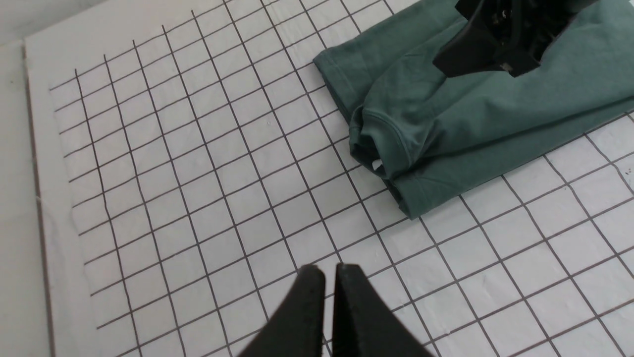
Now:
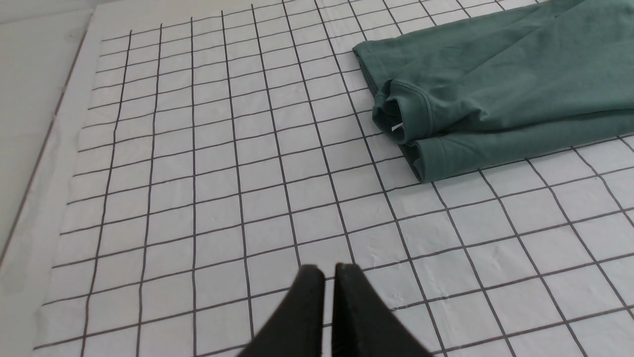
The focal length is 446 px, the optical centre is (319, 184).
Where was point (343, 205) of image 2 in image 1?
[343, 254]
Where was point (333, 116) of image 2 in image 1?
[312, 151]
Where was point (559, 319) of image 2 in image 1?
[543, 337]
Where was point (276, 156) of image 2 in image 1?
[269, 209]
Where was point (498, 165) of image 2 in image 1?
[475, 186]
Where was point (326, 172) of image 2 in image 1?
[319, 219]
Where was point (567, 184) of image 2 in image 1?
[540, 199]
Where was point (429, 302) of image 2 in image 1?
[435, 341]
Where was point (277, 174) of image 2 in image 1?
[274, 229]
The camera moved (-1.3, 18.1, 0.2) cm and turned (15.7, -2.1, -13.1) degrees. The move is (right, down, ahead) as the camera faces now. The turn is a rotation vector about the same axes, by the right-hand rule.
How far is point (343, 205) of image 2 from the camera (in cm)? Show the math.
Match in image 1: (343, 254)
Lens distortion: small
Without the rotation = (343, 254) rotated by (-15.7, 2.1, 13.1) degrees = (329, 394)
Shift in y = 394 - 205 = 189 px
Pixels from centre = 394 - 184 = 210 px
Depth = (focal length × move down - pixels from centre × move ahead) / shift = (446 × 18.1 - 210 × 0.2) / 189 = (8072.6 - 42) / 189 = 8030.6 / 189 = 42.5 cm
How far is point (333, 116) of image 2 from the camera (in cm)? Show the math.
Match in image 1: (312, 151)
Lens distortion: small
Without the rotation = (312, 151) rotated by (-15.7, 2.1, 13.1) degrees = (322, 275)
Shift in y = 275 - 116 = 159 px
Pixels from centre = 275 - 184 = 91 px
Depth = (focal length × move down - pixels from centre × move ahead) / shift = (446 × 18.1 - 91 × 0.2) / 159 = (8072.6 - 18.2) / 159 = 8054.4 / 159 = 50.7 cm
